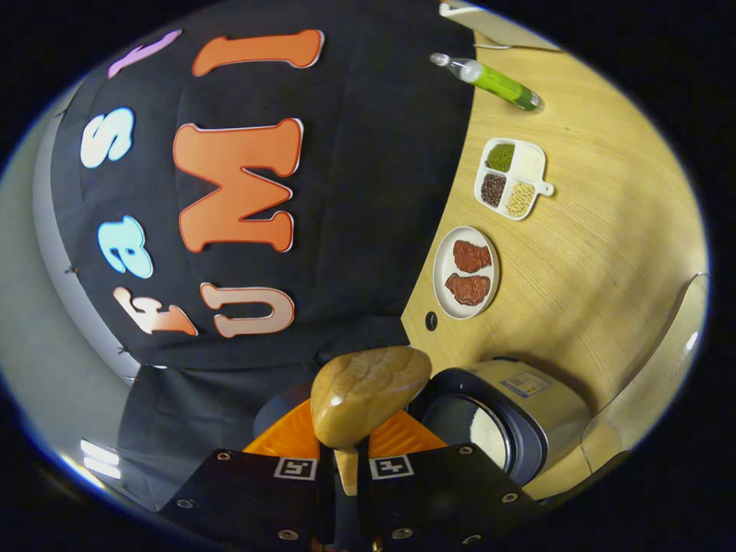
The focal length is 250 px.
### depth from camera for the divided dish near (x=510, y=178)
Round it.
0.37 m.

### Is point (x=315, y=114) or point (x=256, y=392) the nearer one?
Point (x=315, y=114).

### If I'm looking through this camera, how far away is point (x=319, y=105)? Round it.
0.41 m.

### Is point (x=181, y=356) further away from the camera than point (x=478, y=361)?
Yes.

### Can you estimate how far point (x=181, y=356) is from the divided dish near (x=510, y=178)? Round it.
1.41 m.

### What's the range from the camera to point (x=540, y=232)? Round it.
0.33 m.

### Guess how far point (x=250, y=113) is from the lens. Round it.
0.38 m.

